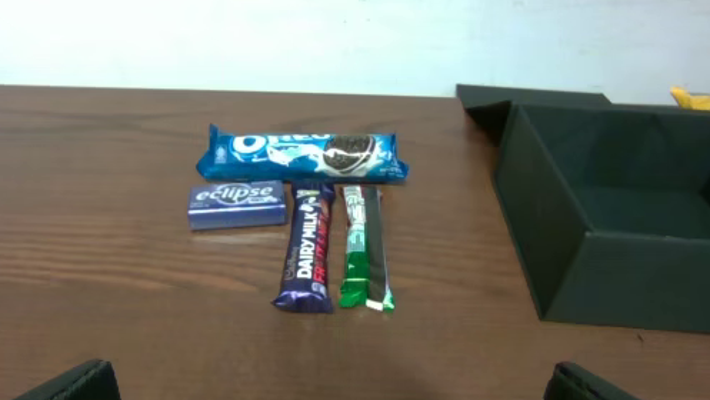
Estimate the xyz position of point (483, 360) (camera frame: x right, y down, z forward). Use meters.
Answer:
(0.080, 0.101, 0.291)

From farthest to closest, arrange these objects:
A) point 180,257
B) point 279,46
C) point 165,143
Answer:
point 279,46 → point 165,143 → point 180,257

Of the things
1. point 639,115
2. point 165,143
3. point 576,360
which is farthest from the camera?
point 165,143

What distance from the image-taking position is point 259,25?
593 mm

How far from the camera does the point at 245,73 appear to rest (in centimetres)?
62.4

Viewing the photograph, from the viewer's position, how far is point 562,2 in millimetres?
594

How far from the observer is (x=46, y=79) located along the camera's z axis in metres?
0.613

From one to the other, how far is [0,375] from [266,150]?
251mm

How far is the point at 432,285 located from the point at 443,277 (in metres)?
0.012

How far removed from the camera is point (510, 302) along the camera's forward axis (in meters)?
0.334

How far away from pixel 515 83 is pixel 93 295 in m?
0.567

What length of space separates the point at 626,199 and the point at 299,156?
1.011ft

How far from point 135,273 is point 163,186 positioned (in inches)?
4.52

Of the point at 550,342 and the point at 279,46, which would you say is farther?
the point at 279,46

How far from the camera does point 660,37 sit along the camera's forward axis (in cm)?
62.2

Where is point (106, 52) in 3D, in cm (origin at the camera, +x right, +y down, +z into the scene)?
(-32.8, -19.5, 59.9)

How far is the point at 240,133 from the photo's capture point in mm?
516

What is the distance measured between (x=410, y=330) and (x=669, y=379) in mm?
159

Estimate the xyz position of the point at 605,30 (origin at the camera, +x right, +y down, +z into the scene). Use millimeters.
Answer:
(315, -214, 614)

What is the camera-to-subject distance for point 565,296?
30.4cm

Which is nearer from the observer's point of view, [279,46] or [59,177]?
[59,177]

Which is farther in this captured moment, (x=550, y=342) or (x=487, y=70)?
(x=487, y=70)

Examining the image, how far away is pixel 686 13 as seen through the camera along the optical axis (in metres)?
0.607
